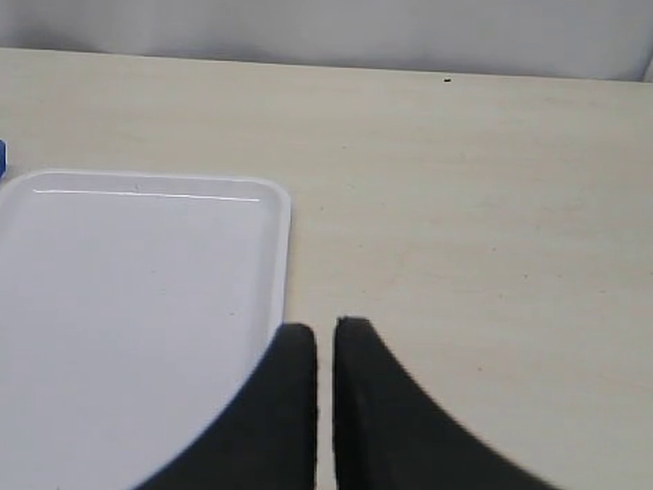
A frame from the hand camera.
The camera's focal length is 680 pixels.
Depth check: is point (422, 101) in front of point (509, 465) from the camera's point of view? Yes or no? No
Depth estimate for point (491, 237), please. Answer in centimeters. 50.0 centimetres, roughly.
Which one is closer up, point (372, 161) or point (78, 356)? That's point (78, 356).
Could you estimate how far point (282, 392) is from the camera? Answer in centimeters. The depth is 8.9 centimetres.
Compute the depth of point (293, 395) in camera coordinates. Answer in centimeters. 8.9 centimetres, roughly.
